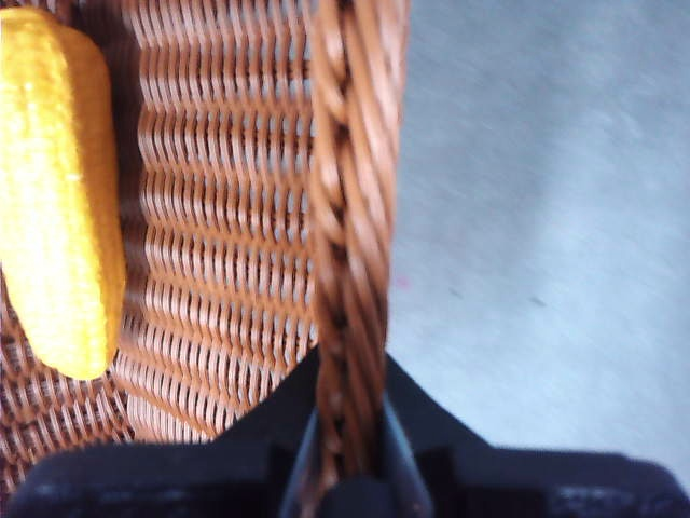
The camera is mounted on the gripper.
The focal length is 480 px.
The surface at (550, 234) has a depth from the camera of 32.8 cm.
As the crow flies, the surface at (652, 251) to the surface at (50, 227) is 34.2 cm.
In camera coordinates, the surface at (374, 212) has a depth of 8.8 cm.
